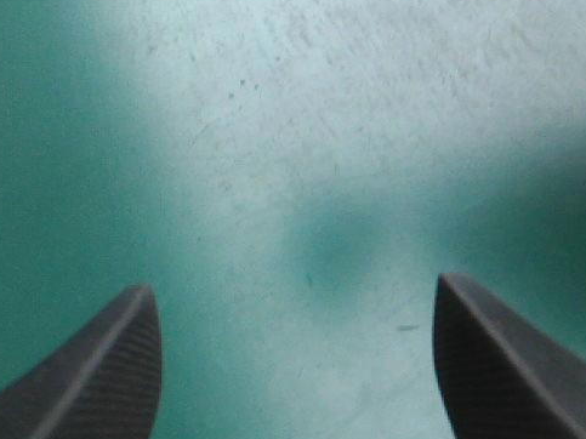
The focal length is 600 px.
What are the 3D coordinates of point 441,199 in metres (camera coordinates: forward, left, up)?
(0.312, -0.077, 0.011)

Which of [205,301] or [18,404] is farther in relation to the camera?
[205,301]

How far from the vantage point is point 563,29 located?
0.37m

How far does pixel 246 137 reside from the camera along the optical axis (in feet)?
1.16

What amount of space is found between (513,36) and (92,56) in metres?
0.28

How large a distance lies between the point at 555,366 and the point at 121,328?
0.212ft

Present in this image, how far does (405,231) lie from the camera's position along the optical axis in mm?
304

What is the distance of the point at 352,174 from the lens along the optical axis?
0.33m

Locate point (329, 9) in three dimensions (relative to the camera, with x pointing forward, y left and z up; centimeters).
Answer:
(41.2, -2.6, 14.8)

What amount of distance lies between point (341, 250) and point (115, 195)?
0.13 metres

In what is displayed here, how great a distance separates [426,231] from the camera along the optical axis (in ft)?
0.99

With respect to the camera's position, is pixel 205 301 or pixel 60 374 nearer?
pixel 60 374

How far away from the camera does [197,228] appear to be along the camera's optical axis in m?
0.32

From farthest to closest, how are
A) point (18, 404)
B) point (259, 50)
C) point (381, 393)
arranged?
1. point (259, 50)
2. point (381, 393)
3. point (18, 404)

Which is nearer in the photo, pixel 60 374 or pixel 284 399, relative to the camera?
pixel 60 374

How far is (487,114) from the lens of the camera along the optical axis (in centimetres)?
34.0

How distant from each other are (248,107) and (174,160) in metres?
0.06

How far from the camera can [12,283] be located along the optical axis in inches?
12.45

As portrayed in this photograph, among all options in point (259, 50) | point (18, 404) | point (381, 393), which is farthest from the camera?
point (259, 50)

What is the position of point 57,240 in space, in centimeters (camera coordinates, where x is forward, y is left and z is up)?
(32.8, 12.7, -1.1)

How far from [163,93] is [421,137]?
6.58 inches

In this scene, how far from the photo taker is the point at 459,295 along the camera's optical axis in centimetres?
10.7

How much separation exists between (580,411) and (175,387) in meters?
0.23
